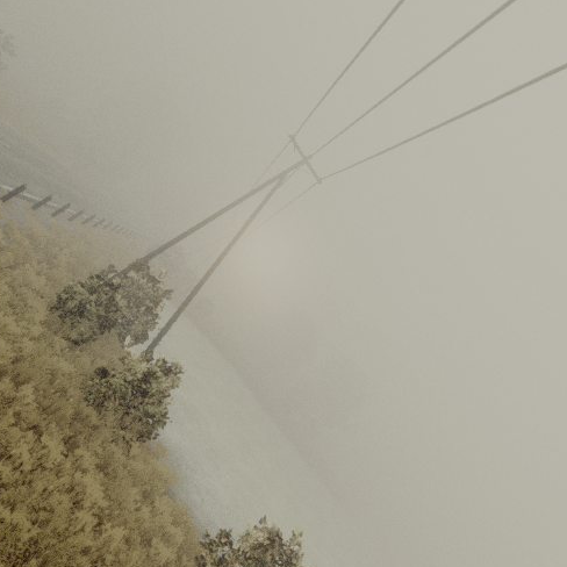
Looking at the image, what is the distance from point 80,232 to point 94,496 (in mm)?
17875

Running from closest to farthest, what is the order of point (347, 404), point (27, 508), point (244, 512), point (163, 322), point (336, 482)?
1. point (27, 508)
2. point (244, 512)
3. point (163, 322)
4. point (336, 482)
5. point (347, 404)

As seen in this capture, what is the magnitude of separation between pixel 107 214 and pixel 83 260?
68.1 ft

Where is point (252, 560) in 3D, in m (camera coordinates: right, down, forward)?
(-0.62, 5.71, 8.21)

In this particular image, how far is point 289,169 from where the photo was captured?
18839 millimetres

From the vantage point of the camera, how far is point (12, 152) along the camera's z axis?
64.0 ft

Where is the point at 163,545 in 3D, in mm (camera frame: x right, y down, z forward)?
(-2408, 5237, 8025)

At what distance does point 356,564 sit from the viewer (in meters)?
31.7

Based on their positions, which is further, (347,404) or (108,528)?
(347,404)

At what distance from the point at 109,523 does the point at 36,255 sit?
10231 millimetres

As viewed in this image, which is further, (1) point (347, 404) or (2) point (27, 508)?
(1) point (347, 404)

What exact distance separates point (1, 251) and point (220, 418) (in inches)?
648

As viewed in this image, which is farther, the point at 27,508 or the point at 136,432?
the point at 136,432

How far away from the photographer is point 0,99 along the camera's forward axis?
2667 cm

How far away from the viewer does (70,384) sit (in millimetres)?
9518

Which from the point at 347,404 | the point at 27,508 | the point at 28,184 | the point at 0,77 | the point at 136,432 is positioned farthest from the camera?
the point at 347,404
